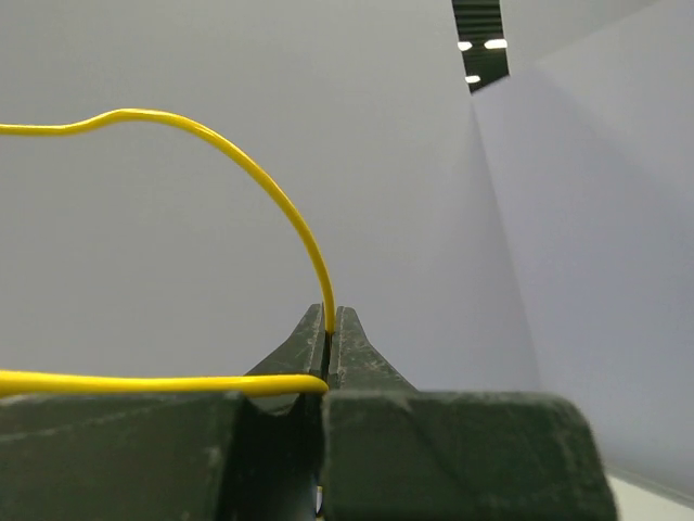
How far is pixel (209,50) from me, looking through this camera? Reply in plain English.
From where the picture was taken, pixel (209,50) is about 72.7 centimeters away.
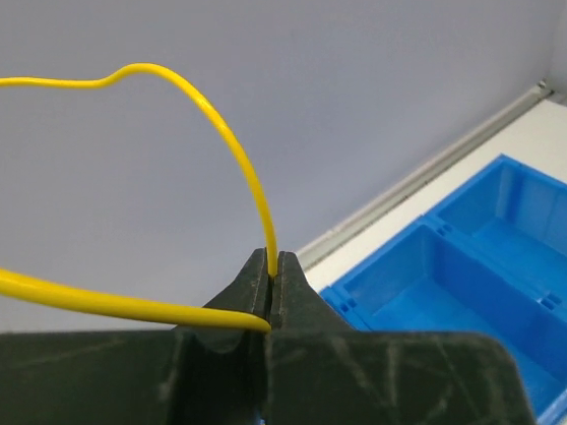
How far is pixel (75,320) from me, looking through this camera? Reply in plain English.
From where the picture was taken, pixel (75,320) is about 50.5 centimeters away.
